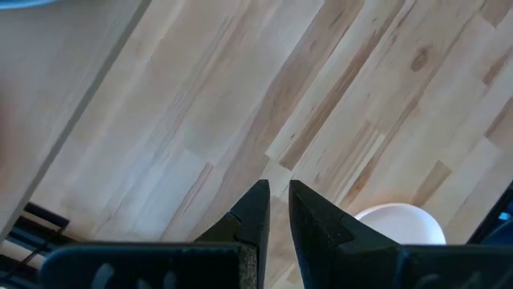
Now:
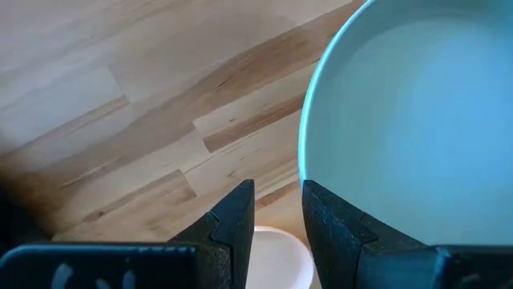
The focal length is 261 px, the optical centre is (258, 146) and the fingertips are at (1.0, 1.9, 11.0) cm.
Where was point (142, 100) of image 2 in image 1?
[222, 158]
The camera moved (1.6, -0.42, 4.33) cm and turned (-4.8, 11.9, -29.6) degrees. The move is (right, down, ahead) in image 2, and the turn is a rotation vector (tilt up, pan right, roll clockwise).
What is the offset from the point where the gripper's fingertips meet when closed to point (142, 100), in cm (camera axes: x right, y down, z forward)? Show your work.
Match in image 1: (222, 158)
Lens distortion: small, but there's too little parallax to triangulate reliably
Estimated depth ≈ 27.3 cm
Right of the camera ≈ -12.3 cm
Down from the camera ≈ -4.9 cm
From the fingertips = (right, down, depth) - fingertips = (-12.3, -4.9, 27.3) - (1.0, 1.9, 11.0) = (-13.3, -6.8, 16.3) cm
Between the fingers? no
